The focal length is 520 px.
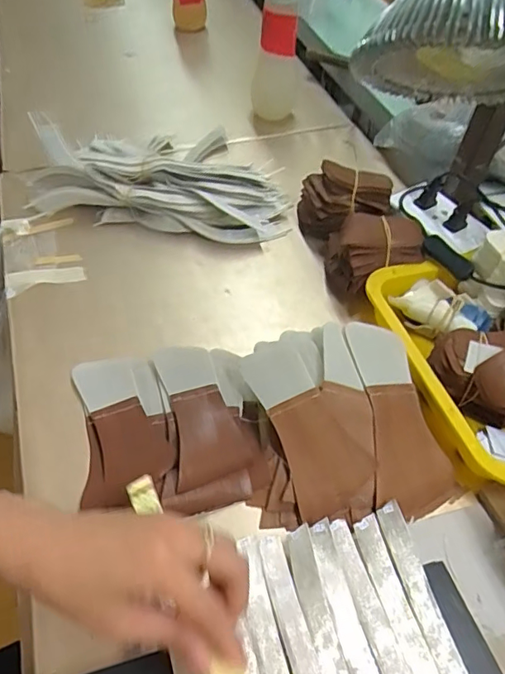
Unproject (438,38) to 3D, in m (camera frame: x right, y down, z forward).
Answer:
(0.073, -0.118, 0.219)

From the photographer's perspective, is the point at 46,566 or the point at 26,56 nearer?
the point at 46,566

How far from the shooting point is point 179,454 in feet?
1.386

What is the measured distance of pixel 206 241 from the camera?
0.636 meters

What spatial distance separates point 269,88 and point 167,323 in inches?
19.33

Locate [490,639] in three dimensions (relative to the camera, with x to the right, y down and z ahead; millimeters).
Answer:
(171, 218, 373)

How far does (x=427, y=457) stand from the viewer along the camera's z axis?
44.0 centimetres

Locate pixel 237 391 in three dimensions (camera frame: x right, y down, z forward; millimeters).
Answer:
(-14, 50, 472)

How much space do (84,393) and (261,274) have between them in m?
0.238

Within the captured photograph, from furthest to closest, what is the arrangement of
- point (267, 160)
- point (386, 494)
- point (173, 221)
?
1. point (267, 160)
2. point (173, 221)
3. point (386, 494)

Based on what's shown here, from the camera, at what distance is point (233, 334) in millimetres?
547

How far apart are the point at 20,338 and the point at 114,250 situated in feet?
0.523

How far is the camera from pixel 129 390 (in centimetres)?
47.7

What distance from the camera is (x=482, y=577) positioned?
401 mm

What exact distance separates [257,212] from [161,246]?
12.7 centimetres

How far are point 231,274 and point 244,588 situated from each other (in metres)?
0.378

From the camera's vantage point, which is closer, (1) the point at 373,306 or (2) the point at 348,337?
(2) the point at 348,337

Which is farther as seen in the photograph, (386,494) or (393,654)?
(386,494)

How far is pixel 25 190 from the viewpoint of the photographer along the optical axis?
0.664m

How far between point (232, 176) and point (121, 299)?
215 mm

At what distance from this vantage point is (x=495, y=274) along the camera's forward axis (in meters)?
0.534

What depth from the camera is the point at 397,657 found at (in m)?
0.337

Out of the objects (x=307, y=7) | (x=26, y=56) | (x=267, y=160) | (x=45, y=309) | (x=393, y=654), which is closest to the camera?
(x=393, y=654)
